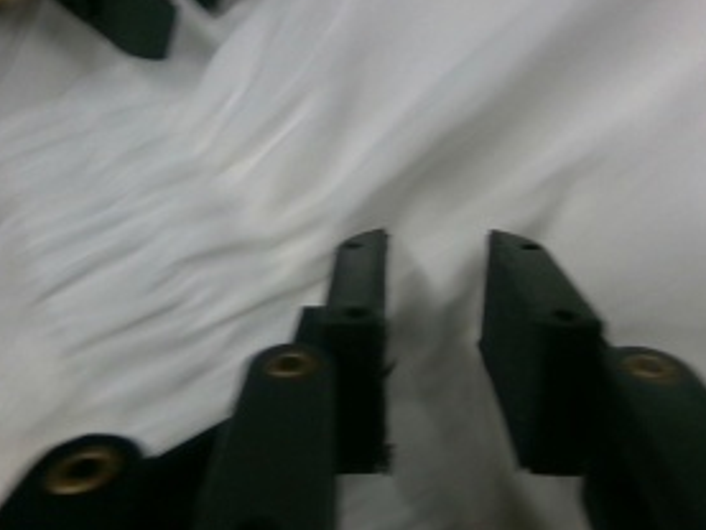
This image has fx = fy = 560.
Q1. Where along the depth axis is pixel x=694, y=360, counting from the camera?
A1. Pixel x=694, y=360 sits about 106mm away.

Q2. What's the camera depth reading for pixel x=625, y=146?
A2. About 132mm.

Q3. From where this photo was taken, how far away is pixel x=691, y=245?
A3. Around 112mm.

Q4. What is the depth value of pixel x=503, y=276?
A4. Estimated at 89mm.

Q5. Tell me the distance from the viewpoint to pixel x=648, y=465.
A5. Maybe 57mm.

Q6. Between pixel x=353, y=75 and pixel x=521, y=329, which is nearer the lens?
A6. Going with pixel x=521, y=329.

